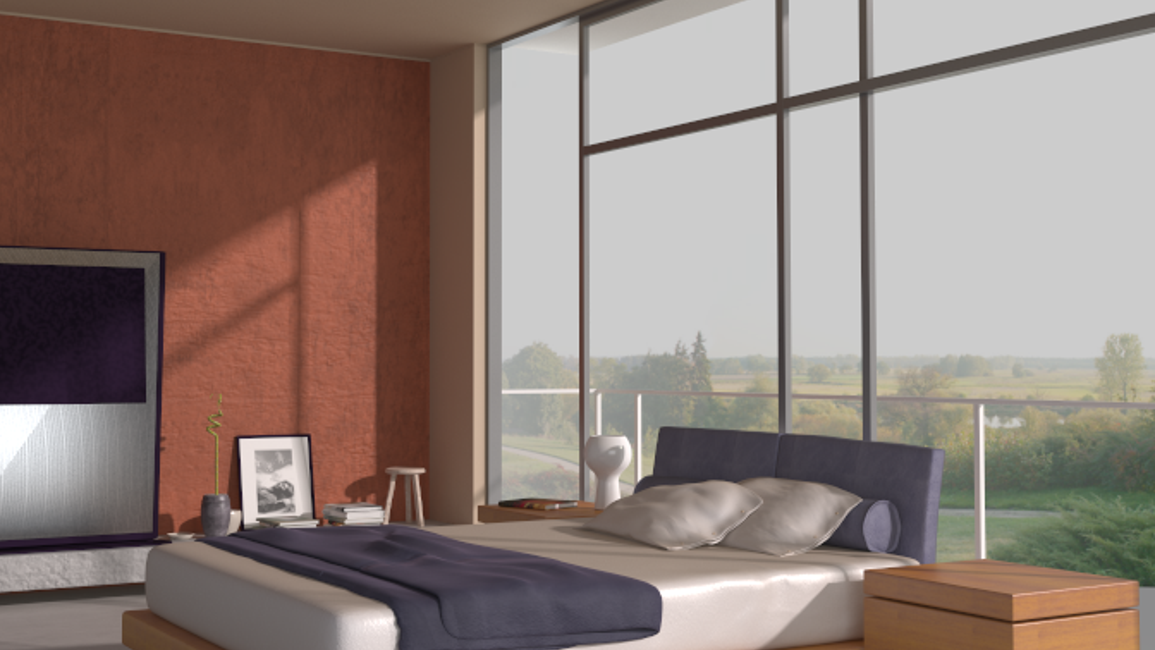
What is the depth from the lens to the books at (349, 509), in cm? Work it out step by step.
Edges: (323, 511), (384, 510)
Real size across the view: about 35.5 cm
Size in pixels = sqrt((384 - 323)^2 + (511 - 510)^2) = 61 px
Focal length: about 1520 px
Depth = focal length * real size / size in pixels = 1520 * 35.5 / 61 = 884.6 cm
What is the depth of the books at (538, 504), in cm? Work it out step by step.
Edges: (496, 504), (578, 504)
Real size across the view: about 38.8 cm
Size in pixels = 578 - 496 = 82 px
Depth = focal length * real size / size in pixels = 1520 * 38.8 / 82 = 719.2 cm
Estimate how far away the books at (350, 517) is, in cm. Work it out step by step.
Edges: (323, 515), (383, 519)
Real size across the view: about 34.9 cm
Size in pixels = sqrt((383 - 323)^2 + (519 - 515)^2) = 60 px
Depth = focal length * real size / size in pixels = 1520 * 34.9 / 60 = 884.1 cm
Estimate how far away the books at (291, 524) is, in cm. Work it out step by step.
Edges: (257, 524), (319, 523)
Real size across the view: about 34.9 cm
Size in pixels = sqrt((319 - 257)^2 + (524 - 523)^2) = 62 px
Depth = focal length * real size / size in pixels = 1520 * 34.9 / 62 = 855.6 cm
